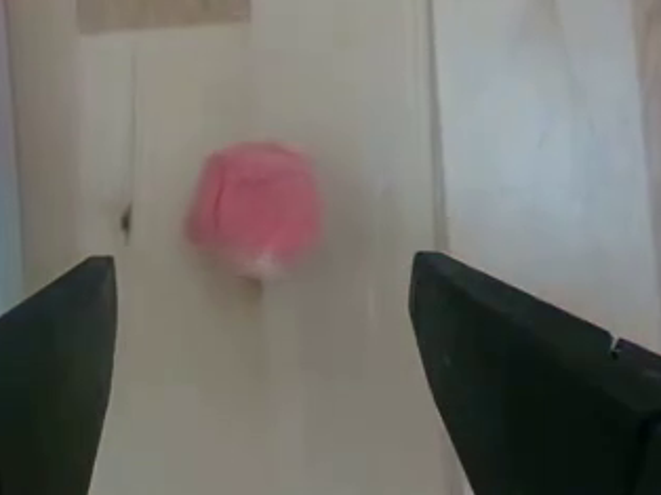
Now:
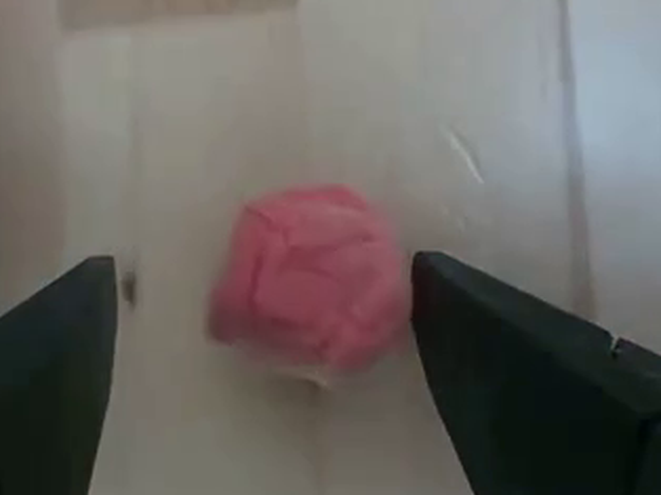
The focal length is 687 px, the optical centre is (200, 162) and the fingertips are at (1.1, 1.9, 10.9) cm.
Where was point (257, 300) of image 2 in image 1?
[219, 217]
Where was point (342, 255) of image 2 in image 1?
[277, 186]
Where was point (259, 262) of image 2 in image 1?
[220, 192]
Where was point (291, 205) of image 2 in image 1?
[242, 153]
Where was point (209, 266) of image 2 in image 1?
[184, 196]
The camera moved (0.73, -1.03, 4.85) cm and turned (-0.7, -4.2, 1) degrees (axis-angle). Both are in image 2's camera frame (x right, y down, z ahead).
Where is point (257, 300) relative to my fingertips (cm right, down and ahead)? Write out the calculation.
Match in image 1: (219, 217)
Lens distortion: small
With the camera's turn undone = (219, 217) rotated by (0.7, 4.2, -1) degrees = (270, 208)
Shift in y = 208 - 300 = -92 px
Pixels from centre = 208 - 162 = 46 px
Depth = (focal length × move down - pixels from centre × move ahead) / shift = (687 × (-1.03) - 46 × 4.85) / (-92) = (-707.61 - 223.1) / (-92) = -930.71 / (-92) = 10.1 cm
Right of the camera = (x - centre x) × depth / focal length = (257 - 200) × 10.1 / 687 = 0.8 cm
Down from the camera = (y - centre y) × depth / focal length = (300 - 162) × 10.1 / 687 = 2.0 cm
From the fingertips = (right, down, depth) - fingertips = (0.8, 2.0, 10.1) - (1.1, 1.9, 10.9) = (-0.3, 0.1, -0.8) cm
Between the fingers? yes
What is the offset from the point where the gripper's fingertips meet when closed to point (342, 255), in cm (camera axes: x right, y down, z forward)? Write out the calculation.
Match in image 1: (277, 186)
Lens distortion: small
With the camera's turn undone = (277, 186) rotated by (0.7, 4.2, -1) degrees = (329, 176)
Shift in y = 176 - 255 = -79 px
Pixels from centre = 176 - 162 = 14 px
Depth = (focal length × move down - pixels from centre × move ahead) / shift = (687 × (-1.03) - 14 × 4.85) / (-79) = (-707.61 - 67.9) / (-79) = -775.51 / (-79) = 9.8 cm
Right of the camera = (x - centre x) × depth / focal length = (342 - 200) × 9.8 / 687 = 2.0 cm
Down from the camera = (y - centre y) × depth / focal length = (255 - 162) × 9.8 / 687 = 1.3 cm
From the fingertips = (right, down, depth) - fingertips = (2.0, 1.3, 9.8) - (1.1, 1.9, 10.9) = (0.9, -0.6, -1.1) cm
Between the fingers? yes
